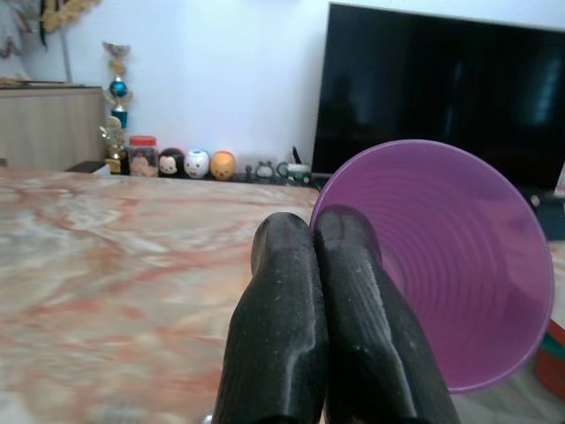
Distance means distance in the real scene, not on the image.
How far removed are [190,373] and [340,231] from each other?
27.2cm

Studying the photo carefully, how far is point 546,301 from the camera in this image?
4.04 inches

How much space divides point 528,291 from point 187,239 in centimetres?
49.2

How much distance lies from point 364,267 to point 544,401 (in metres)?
0.354

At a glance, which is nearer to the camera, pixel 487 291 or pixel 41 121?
pixel 487 291

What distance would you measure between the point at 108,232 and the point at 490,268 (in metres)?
0.541

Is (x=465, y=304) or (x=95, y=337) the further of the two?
(x=95, y=337)

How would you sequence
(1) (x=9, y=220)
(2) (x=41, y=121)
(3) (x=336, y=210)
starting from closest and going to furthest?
(3) (x=336, y=210) → (1) (x=9, y=220) → (2) (x=41, y=121)

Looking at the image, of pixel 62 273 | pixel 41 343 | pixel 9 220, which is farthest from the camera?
pixel 9 220

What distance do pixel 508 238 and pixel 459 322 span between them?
0.117 feet

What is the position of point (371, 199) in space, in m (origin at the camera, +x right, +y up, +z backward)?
(0.034, 0.006, -0.142)

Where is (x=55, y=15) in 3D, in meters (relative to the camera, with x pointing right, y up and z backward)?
(-0.854, 0.736, -1.316)

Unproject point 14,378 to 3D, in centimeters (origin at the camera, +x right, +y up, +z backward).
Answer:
(-21.5, -13.1, -28.3)

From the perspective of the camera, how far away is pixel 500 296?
120 millimetres

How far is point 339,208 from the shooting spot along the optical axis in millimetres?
100

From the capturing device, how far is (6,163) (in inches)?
35.94

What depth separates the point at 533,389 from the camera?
1.050 feet

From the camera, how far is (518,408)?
0.982ft

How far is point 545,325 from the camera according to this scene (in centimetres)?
9.9

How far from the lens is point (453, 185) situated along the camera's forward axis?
5.11 inches

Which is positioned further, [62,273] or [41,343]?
[62,273]

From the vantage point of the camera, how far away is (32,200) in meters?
0.646

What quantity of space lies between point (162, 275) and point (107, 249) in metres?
0.110
